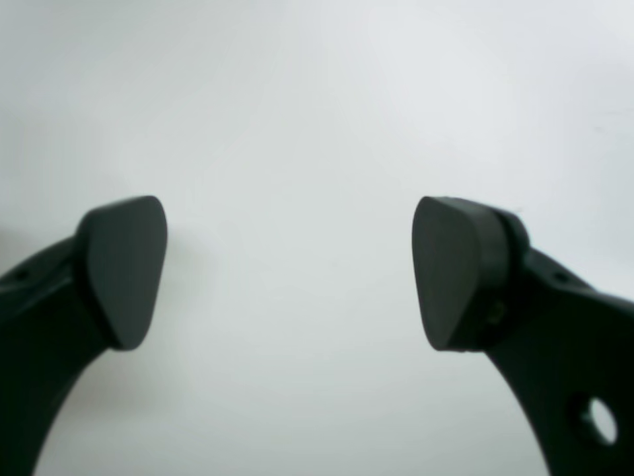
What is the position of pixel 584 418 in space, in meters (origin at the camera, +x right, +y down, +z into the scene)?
(0.045, 0.031, 0.062)

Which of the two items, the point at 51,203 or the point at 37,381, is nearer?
the point at 37,381

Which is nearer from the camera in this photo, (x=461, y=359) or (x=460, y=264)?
(x=460, y=264)

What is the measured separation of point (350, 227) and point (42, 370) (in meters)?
0.165

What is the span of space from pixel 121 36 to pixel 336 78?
14.5 centimetres

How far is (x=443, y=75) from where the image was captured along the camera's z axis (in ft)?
0.730

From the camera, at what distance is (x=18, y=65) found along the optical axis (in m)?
0.228

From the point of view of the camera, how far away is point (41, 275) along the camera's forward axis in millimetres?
66

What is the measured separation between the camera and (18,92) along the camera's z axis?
0.735ft

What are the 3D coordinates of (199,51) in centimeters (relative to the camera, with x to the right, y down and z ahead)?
(-7.5, -11.9, 22.6)

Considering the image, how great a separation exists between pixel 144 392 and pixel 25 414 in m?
0.153

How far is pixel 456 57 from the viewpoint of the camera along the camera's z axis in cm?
22.4

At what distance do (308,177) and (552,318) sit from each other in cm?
16.2

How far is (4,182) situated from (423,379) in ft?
0.909

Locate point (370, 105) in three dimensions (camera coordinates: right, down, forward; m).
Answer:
(0.032, -0.080, 0.220)

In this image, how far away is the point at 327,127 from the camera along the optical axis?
218 mm

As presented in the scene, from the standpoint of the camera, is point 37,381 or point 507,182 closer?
point 37,381

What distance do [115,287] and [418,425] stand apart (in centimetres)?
17.5

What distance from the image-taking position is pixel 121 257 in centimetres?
8.0

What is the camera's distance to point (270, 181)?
213 mm

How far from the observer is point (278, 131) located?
21.7cm
